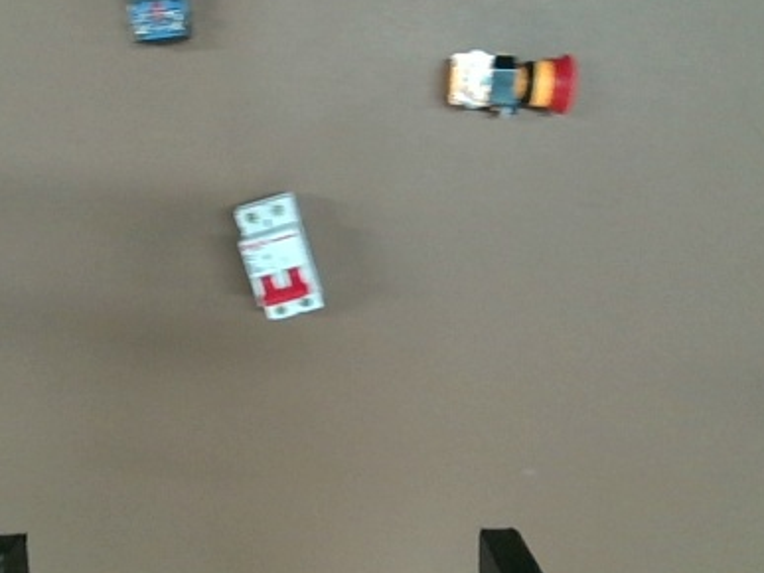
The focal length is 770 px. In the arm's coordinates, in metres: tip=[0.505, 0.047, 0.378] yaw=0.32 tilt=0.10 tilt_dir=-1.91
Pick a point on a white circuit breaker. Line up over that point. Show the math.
White circuit breaker: pixel (275, 253)
Spot straight below the gripper: (316, 245)
Error right in the picture ~ -0.023 m
Error up in the picture ~ 0.006 m
Picture right, in the arm's axes = (cos(yaw), sin(yaw)) = (cos(0.32), sin(0.32)) = (0.949, 0.315)
Picture up, in the arm's axes = (-sin(yaw), cos(yaw)) = (-0.315, 0.949)
Move = error right * picture right + error up * picture up = -0.023 * (0.949, 0.315) + 0.006 * (-0.315, 0.949) = (-0.024, -0.002) m
New position = tip + move = (0.505, 0.047) + (-0.024, -0.002) = (0.481, 0.045) m
Distance to move = sqrt((-0.024)**2 + (-0.002)**2) = 0.024 m
Lined up already (within 0.02 m)? 0.024 >= 0.02, so no
